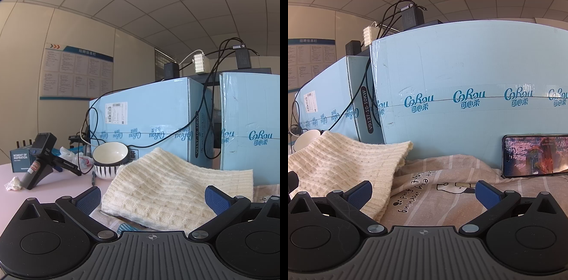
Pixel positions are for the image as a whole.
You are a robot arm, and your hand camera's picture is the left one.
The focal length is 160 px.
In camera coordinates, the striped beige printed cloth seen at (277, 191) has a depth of 21.9 cm.
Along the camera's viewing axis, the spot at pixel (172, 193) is 22.6 cm out.
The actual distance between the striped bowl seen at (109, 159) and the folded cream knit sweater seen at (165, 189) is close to 26.6 cm.
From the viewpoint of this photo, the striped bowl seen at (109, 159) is 47.5 cm away.
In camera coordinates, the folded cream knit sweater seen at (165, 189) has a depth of 24.4 cm.
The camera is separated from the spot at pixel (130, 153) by 50.9 cm.
